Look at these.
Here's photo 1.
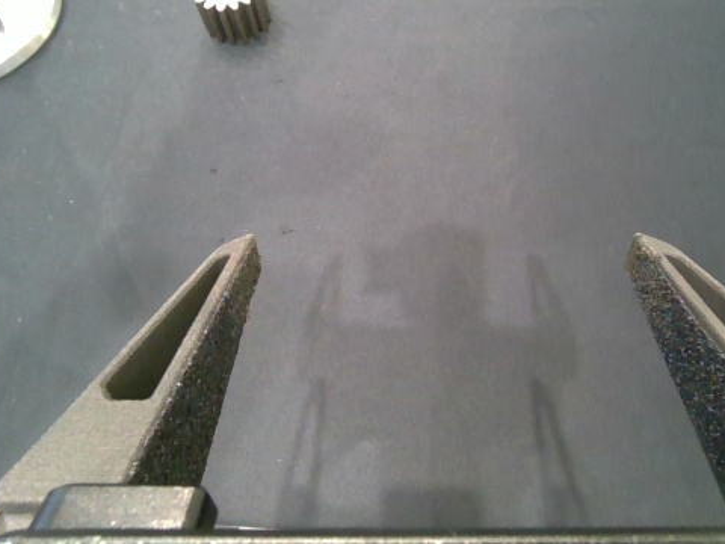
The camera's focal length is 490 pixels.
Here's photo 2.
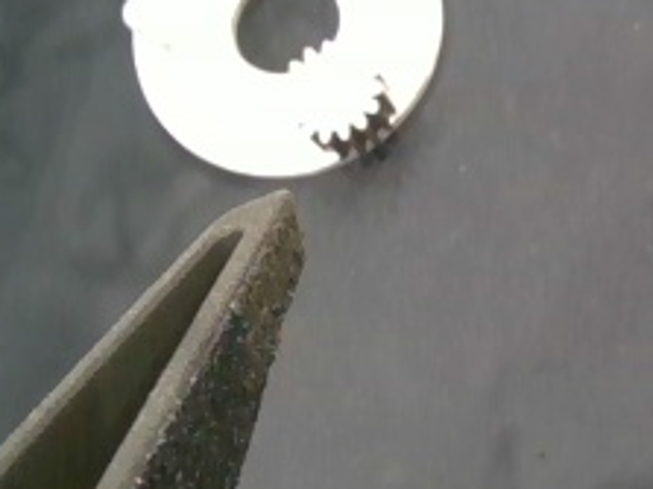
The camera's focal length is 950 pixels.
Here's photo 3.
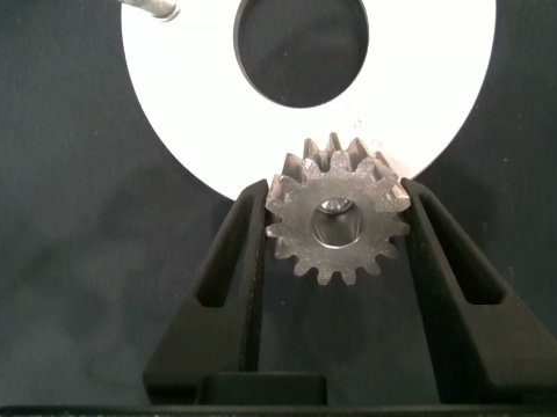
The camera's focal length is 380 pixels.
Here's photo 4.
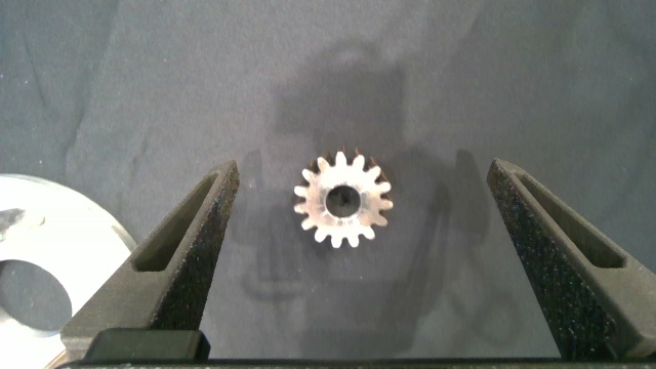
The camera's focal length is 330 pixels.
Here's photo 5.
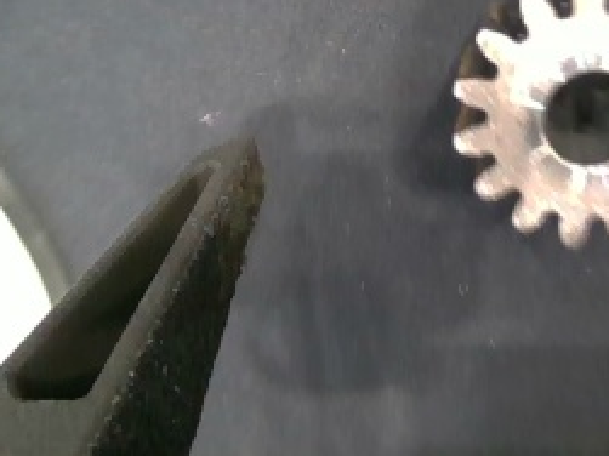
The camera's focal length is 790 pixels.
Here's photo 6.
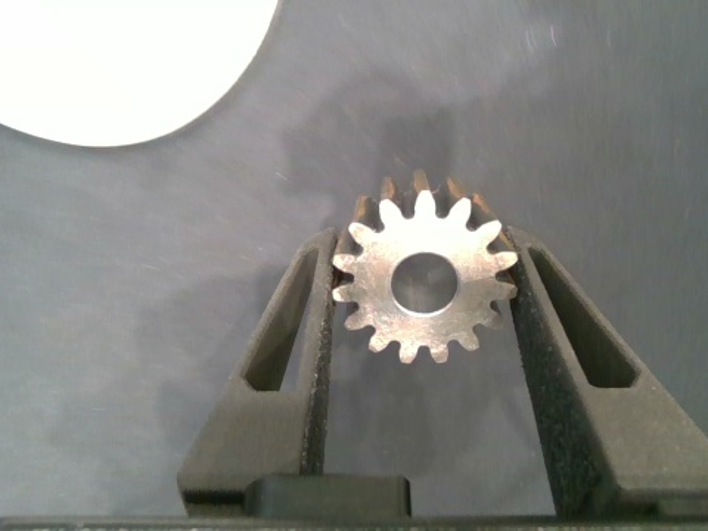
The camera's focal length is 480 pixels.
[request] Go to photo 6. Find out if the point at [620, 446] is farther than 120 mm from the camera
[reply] No.
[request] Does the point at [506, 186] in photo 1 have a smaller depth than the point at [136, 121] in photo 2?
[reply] Yes.
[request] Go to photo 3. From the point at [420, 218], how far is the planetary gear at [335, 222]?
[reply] 27 mm.
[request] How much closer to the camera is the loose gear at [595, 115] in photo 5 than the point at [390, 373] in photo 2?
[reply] 266 mm.
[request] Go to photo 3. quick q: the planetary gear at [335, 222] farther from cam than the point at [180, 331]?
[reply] Yes.
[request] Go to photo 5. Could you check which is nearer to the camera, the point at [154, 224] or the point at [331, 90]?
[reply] The point at [154, 224].
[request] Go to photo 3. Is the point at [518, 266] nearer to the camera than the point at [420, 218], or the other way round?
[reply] The point at [420, 218].
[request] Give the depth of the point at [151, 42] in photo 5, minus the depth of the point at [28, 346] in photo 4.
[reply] -37 mm.
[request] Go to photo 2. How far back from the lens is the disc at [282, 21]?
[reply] 445 mm.
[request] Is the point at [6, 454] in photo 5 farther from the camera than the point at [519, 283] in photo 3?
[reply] No.
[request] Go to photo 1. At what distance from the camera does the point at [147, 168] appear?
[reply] 279 mm.
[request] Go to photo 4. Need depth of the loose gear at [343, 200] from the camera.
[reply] 167 mm.
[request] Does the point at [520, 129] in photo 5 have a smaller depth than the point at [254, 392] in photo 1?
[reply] Yes.
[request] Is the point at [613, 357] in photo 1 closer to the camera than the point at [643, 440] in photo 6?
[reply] No.
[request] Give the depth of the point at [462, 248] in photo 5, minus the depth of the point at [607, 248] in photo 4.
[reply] 72 mm.
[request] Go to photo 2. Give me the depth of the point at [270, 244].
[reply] 119 mm.
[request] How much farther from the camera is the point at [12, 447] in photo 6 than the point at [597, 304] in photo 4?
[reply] 148 mm.
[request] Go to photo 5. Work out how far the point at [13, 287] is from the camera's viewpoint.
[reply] 173 mm.
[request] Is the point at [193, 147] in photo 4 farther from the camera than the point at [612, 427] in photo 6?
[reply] Yes.
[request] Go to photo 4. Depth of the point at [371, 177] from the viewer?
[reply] 154 mm.
